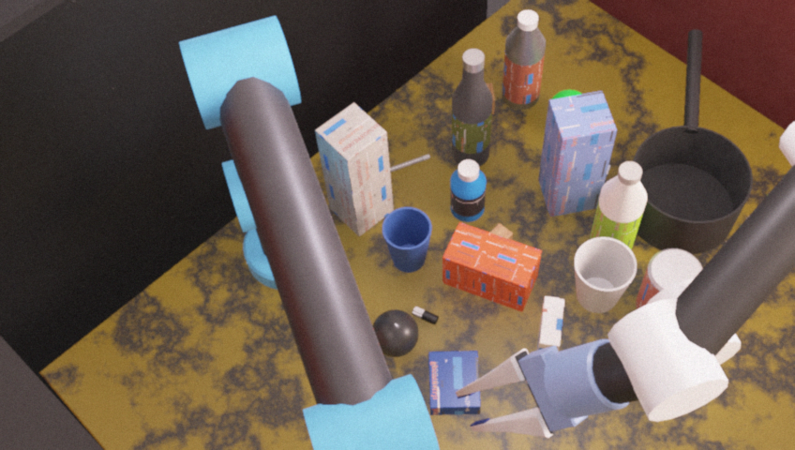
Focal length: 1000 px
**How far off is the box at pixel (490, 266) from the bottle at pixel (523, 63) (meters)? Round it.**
About 0.3 meters.

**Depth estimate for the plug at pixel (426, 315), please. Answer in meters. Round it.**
About 1.4 meters.

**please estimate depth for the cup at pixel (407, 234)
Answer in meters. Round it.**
About 1.5 meters.

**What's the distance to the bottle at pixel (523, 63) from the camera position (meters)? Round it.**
About 1.5 meters.

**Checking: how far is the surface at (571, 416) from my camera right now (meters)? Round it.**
About 1.1 meters.

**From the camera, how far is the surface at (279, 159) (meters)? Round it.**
About 1.0 meters.

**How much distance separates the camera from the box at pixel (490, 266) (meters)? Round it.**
About 1.4 meters.

